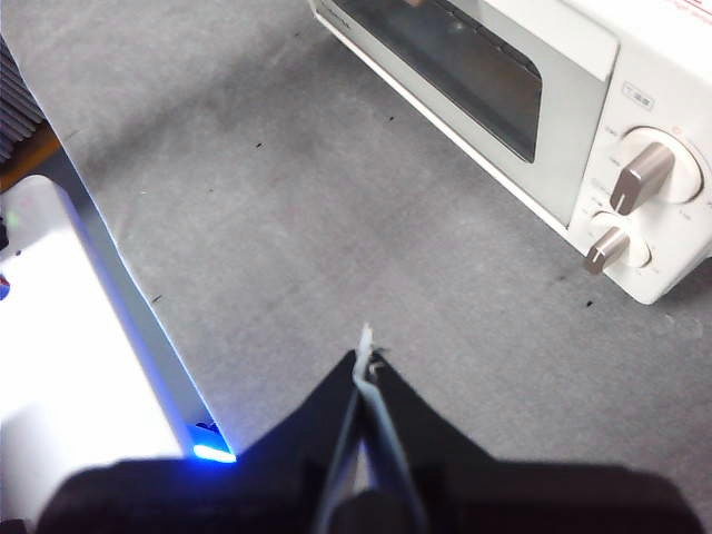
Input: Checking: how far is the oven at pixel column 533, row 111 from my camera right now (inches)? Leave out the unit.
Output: 10.1
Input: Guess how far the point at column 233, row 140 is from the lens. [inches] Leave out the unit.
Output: 18.1
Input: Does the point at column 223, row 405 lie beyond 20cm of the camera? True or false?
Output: True
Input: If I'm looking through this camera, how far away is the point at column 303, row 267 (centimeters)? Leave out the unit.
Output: 39.7
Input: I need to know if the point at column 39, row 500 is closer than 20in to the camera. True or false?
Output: True
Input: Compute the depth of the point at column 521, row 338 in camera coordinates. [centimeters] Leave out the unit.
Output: 34.0
